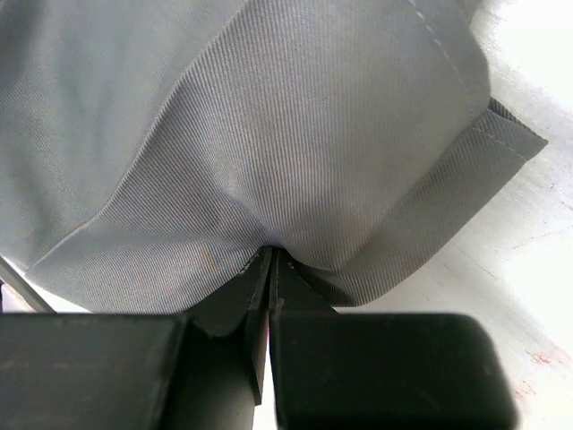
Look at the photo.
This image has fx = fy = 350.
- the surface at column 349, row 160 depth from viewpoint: 124 mm
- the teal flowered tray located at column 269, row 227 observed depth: not in frame
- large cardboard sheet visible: no
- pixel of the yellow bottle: no yellow bottle in view
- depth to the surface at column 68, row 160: 193 mm
